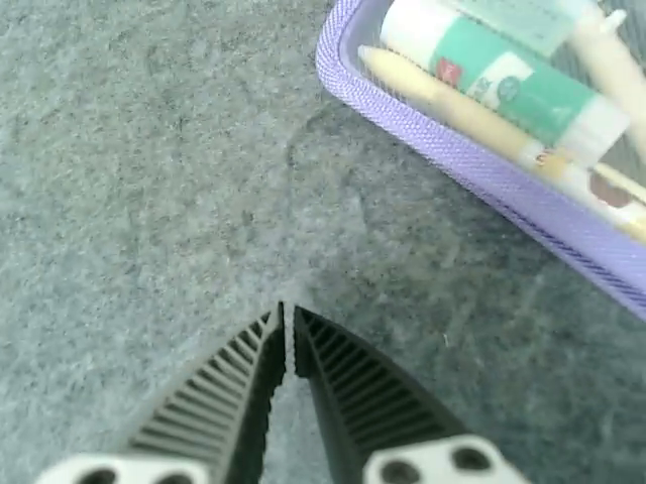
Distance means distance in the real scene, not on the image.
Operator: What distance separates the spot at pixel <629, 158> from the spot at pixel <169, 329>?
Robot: 16.1 cm
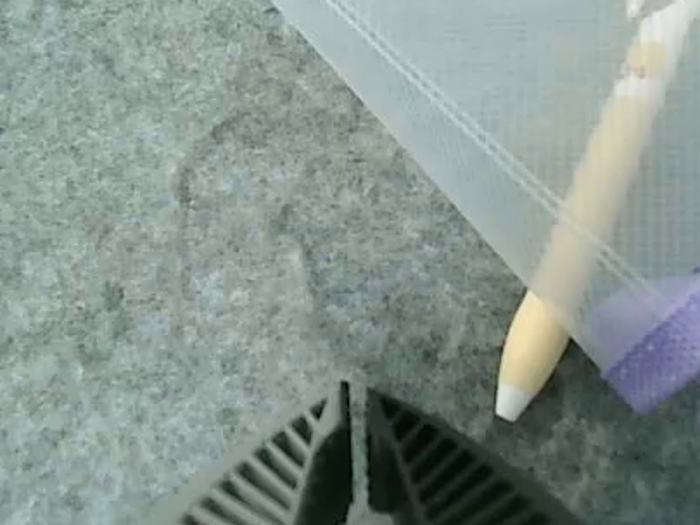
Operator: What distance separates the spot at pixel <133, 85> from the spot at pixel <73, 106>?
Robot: 1.5 cm
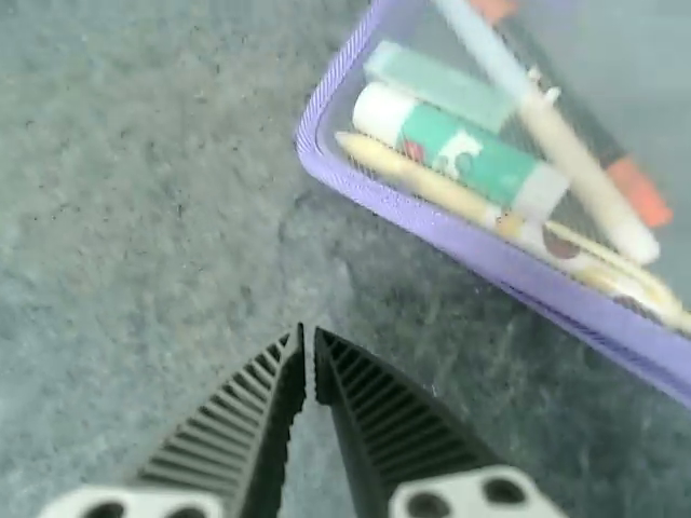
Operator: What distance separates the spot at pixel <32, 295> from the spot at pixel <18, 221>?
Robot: 4.1 cm
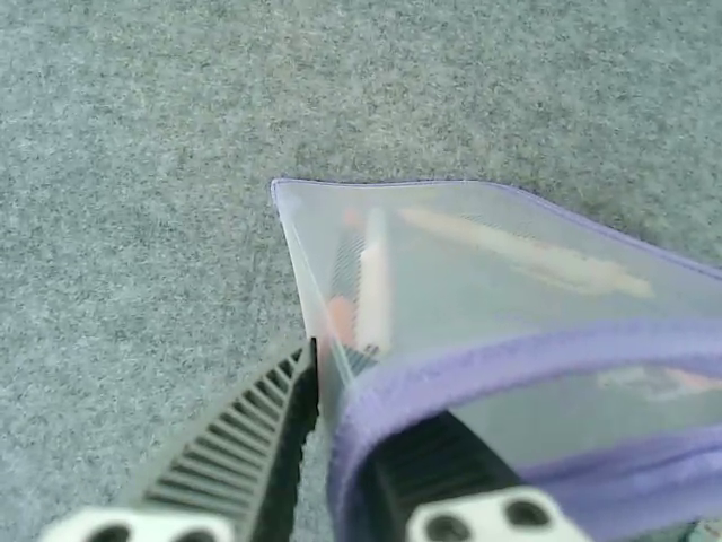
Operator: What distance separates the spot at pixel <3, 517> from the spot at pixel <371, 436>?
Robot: 26.3 cm
